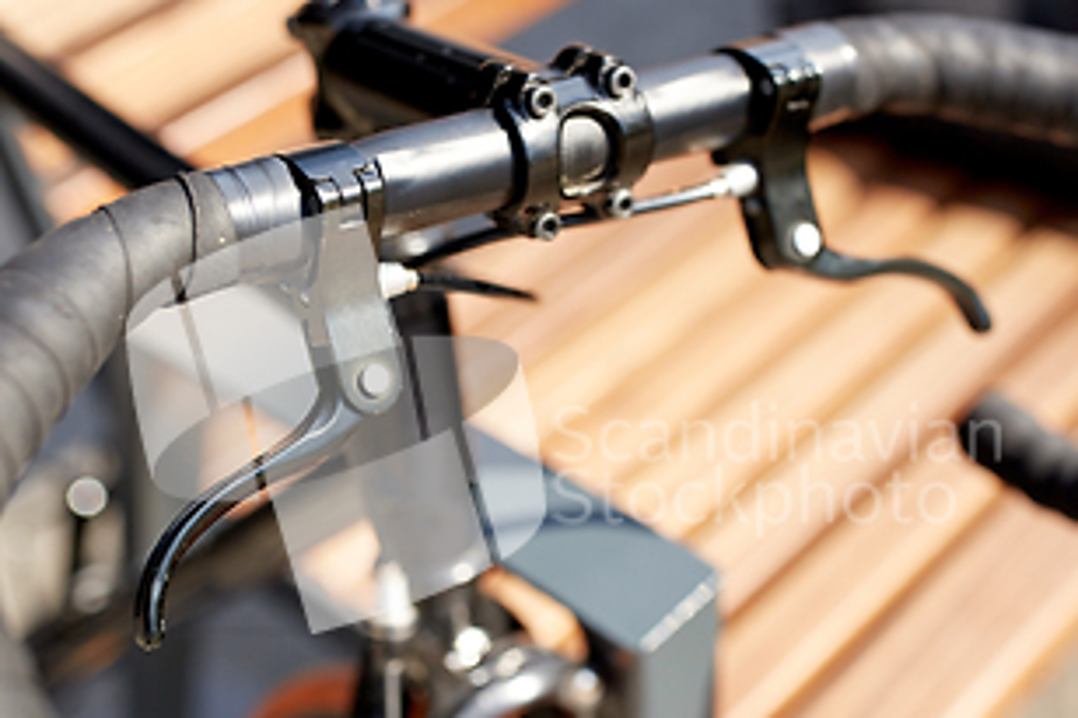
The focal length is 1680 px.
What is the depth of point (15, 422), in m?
0.335
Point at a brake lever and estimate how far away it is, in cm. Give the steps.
Location: (334, 359)
Endpoints: (148, 649), (379, 176)
Size in the image = √((379 - 148)² + (649 - 176)²) = 526 px
Real size ≈ 12.0 cm
Depth = focal length × real size / size in the image = 1680 × 12.0 / 526 = 38.3 cm
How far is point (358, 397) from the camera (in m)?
0.377
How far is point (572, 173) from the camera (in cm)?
42.2
